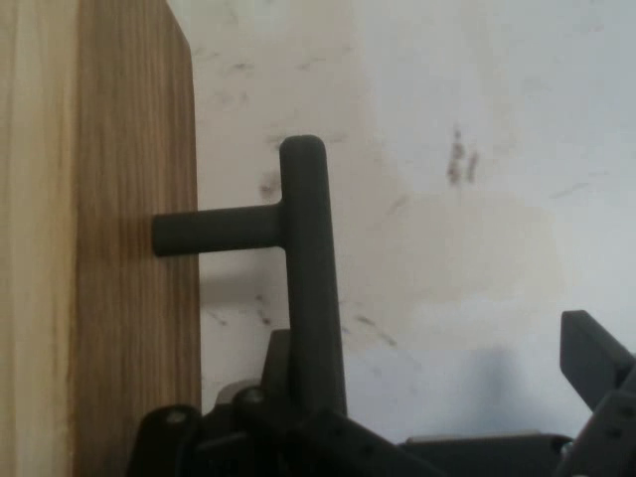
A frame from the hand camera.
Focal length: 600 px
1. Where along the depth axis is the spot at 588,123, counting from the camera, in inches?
It's 10.0 in away.
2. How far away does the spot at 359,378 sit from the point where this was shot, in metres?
I'd estimate 0.238 m.
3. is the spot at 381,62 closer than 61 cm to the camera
Yes
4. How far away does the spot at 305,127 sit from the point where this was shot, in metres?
The spot at 305,127 sits about 0.263 m away.
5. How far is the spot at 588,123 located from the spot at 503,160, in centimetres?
Close to 3.9 cm.
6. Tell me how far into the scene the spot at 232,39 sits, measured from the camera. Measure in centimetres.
Depth: 27.4 cm.
